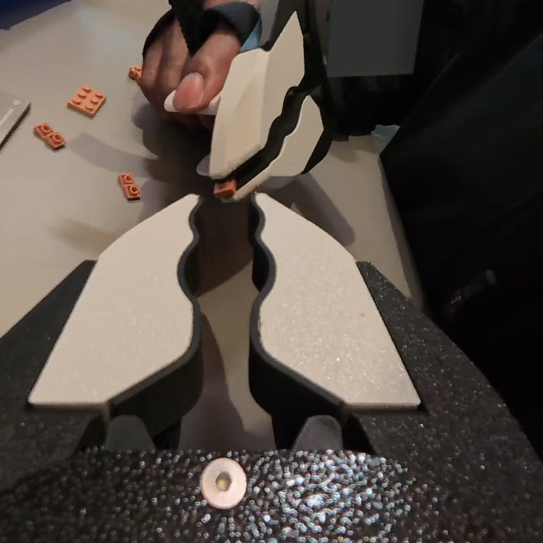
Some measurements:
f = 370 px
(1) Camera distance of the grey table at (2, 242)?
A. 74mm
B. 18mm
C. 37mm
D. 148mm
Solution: D.
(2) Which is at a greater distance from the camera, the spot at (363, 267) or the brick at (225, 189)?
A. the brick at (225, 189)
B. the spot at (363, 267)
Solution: A.
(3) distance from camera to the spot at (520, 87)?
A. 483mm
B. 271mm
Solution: B.
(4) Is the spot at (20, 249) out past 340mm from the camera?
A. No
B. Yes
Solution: A.
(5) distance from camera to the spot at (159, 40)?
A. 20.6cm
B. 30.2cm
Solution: A.
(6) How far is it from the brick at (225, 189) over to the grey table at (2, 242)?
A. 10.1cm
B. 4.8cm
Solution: A.
